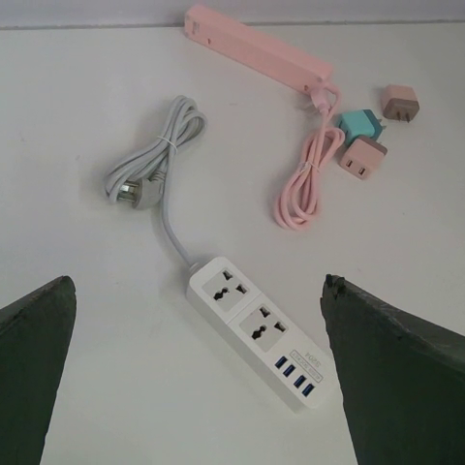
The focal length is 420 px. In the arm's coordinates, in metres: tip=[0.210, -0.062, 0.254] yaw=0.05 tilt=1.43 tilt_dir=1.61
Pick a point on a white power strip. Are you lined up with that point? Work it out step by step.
White power strip: at (278, 351)
Where the gripper would land if lowered vertically: (172, 403)
Offset right in the image: about 0.090 m
Offset up in the image: about 0.040 m
Image right, in the arm's axes = (cos(yaw), sin(yaw)) = (cos(0.05), sin(0.05)) = (0.999, 0.050)
Image up, in the arm's axes = (-sin(yaw), cos(yaw)) = (-0.050, 0.999)
Move = offset right * image right + offset up * image up = 0.090 * (0.999, 0.050) + 0.040 * (-0.050, 0.999) = (0.088, 0.044) m
Target = tip + move = (0.210, -0.062) + (0.088, 0.044) = (0.298, -0.018) m
Length of the move = sqrt(0.088^2 + 0.044^2) = 0.098 m
Lined up (within 0.02 m)? 0.098 >= 0.02, so no
